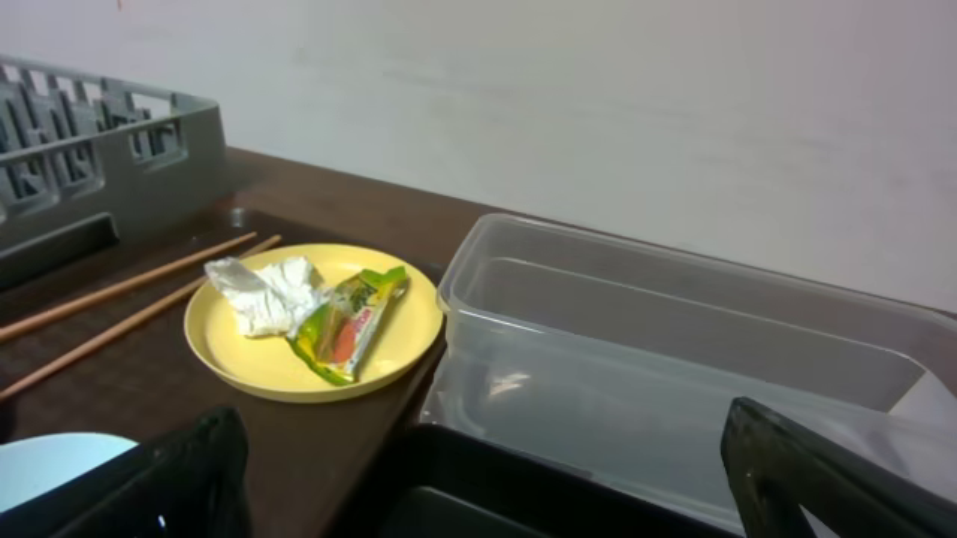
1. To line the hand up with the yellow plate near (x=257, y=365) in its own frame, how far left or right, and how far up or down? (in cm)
14.9 left, 12.7 down
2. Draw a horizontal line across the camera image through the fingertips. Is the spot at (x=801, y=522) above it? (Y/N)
N
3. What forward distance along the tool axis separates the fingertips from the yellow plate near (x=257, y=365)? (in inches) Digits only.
7.9
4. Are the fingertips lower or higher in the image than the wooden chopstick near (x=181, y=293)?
lower
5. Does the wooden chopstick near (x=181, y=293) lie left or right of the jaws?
left
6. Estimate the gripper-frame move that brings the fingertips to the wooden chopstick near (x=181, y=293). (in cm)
23.6 left, 10.9 down, 26.9 forward
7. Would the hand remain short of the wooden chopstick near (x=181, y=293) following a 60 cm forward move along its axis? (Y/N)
N
